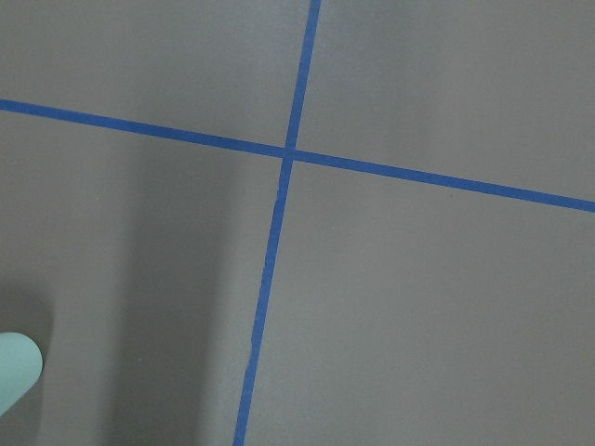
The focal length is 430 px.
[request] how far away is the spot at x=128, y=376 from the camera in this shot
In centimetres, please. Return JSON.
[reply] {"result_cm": 40.2}
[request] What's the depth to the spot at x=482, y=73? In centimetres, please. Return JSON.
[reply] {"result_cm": 41.8}
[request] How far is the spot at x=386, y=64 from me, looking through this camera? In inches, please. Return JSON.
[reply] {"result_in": 16.3}
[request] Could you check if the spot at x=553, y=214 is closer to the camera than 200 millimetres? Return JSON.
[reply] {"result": false}
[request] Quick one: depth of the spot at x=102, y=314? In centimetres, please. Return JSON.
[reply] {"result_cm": 40.1}
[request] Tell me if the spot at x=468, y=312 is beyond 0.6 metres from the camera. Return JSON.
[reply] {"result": false}
